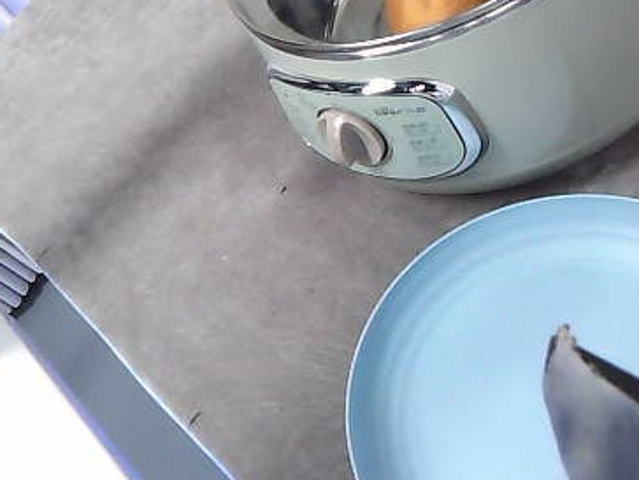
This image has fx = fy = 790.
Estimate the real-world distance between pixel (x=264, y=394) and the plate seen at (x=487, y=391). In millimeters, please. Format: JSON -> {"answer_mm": 127}
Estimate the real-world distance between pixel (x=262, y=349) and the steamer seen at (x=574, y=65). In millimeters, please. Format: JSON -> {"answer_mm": 230}
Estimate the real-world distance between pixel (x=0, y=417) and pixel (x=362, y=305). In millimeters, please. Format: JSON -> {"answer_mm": 269}
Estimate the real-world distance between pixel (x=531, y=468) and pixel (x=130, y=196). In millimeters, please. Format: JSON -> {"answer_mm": 354}
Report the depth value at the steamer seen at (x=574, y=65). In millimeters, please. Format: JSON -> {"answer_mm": 360}
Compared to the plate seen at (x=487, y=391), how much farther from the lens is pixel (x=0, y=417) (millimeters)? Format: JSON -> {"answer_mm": 146}
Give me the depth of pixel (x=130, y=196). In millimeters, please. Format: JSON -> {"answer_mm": 591}
